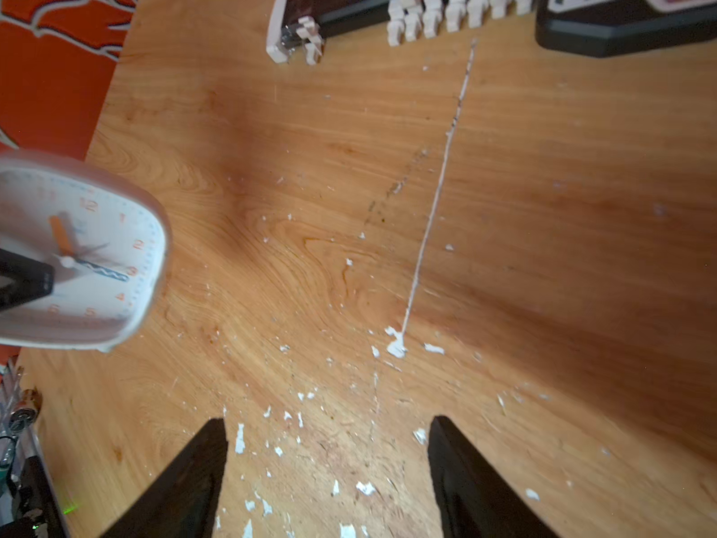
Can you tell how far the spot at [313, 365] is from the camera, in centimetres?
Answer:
It's roughly 20.3 centimetres from the lens.
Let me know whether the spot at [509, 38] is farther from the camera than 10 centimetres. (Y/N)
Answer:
Y
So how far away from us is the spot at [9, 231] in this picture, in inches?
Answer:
It's 5.8 inches away.
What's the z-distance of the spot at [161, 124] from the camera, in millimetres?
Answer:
About 347 millimetres.
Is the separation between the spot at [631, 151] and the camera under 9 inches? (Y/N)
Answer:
Y
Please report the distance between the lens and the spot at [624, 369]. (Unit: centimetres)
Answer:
The camera is 13.9 centimetres from the spot at [624, 369].
